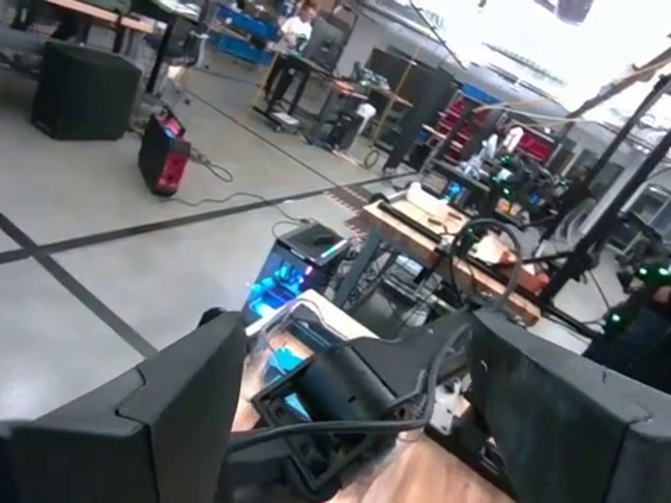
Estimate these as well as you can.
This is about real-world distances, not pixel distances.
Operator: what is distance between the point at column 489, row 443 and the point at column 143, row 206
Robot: roughly 2.57 meters
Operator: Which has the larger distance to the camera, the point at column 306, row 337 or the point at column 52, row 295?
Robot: the point at column 52, row 295
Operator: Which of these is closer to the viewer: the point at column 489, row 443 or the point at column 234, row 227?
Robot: the point at column 489, row 443
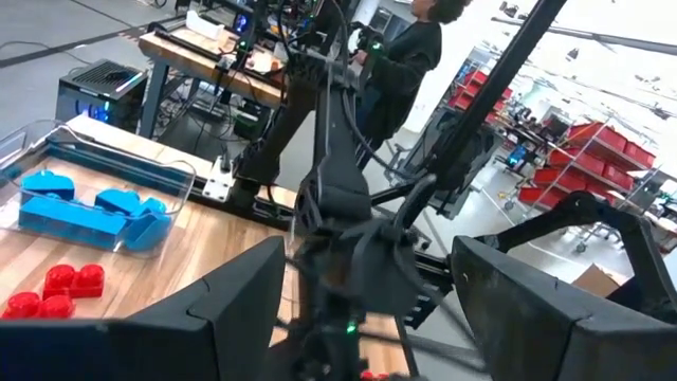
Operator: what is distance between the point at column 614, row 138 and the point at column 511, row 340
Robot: roughly 5.38 meters
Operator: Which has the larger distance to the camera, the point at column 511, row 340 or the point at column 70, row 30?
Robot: the point at column 70, row 30
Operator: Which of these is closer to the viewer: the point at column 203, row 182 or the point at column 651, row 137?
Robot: the point at column 203, row 182
